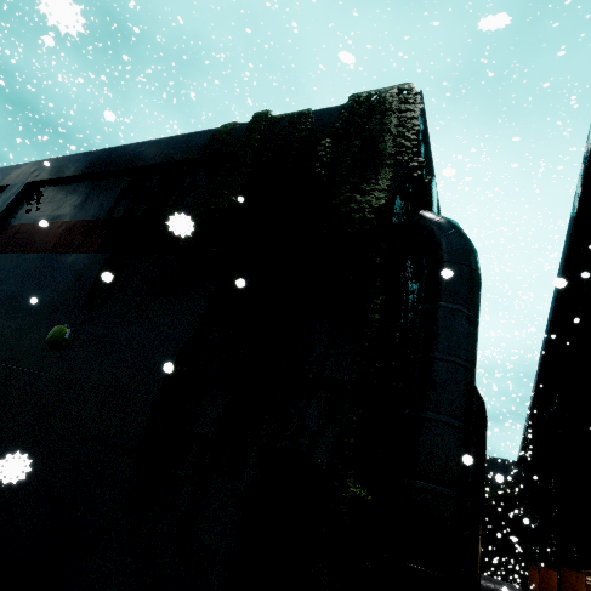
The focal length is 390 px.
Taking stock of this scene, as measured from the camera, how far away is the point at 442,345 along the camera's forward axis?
213 inches

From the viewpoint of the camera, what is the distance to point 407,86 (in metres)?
6.76

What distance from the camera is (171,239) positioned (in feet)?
24.7

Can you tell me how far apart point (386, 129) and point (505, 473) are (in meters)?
60.4

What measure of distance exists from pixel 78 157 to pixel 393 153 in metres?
9.38

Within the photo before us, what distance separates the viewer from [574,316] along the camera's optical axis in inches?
693

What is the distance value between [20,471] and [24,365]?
250 inches

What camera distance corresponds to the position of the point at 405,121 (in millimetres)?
6253

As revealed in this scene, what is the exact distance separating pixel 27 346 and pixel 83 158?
5.96 m

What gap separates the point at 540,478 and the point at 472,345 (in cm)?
1892

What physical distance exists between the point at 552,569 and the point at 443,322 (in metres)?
28.9

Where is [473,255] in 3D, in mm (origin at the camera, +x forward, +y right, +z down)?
(6210, 2955, -672)

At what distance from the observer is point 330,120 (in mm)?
7254

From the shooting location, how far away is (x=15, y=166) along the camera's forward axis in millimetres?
12738

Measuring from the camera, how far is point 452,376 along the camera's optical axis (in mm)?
5191

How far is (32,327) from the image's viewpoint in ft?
25.5

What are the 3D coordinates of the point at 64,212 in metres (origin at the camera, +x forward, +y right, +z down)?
(9.98, -5.73, -2.10)

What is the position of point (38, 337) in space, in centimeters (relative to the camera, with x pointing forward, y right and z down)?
(749, -473, 76)
